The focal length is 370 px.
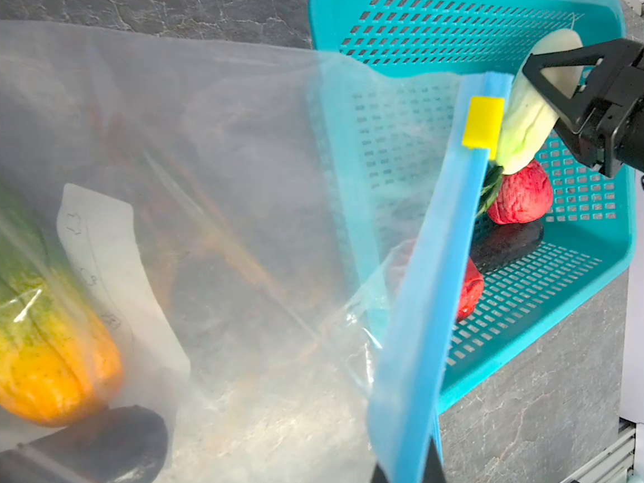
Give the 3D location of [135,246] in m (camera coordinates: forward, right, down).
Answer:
(0.236, -0.100, 0.003)

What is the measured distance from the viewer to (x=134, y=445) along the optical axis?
0.761 ft

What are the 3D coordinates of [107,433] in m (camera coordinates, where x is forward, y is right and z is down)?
(0.227, -0.110, 0.095)

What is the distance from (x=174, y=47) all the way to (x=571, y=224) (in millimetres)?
422

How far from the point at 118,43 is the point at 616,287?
0.712m

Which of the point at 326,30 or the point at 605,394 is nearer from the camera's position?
the point at 326,30

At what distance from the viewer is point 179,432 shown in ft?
0.802

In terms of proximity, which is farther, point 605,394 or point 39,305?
point 605,394

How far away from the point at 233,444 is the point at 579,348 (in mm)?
515

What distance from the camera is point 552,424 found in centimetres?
48.6

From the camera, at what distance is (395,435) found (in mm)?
79

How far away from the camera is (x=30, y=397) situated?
0.202 metres

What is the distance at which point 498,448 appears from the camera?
43.2 centimetres

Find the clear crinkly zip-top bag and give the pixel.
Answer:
[234,176]

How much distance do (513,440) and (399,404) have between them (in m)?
0.479

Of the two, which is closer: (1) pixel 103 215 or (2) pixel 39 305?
(2) pixel 39 305

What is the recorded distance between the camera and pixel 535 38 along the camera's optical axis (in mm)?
335

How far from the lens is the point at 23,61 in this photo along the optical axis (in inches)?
9.11
